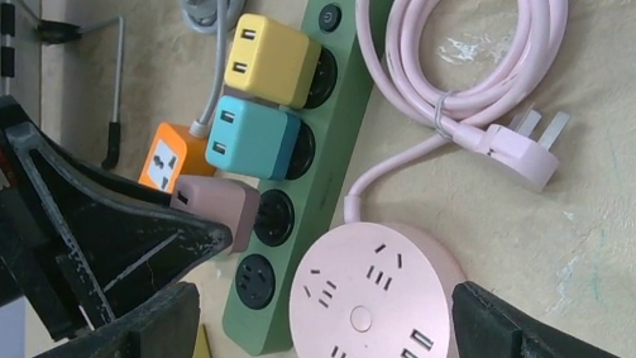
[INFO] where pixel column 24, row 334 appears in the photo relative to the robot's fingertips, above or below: below
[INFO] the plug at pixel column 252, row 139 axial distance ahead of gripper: 13.6 centimeters
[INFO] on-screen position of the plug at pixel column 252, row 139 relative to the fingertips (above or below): above
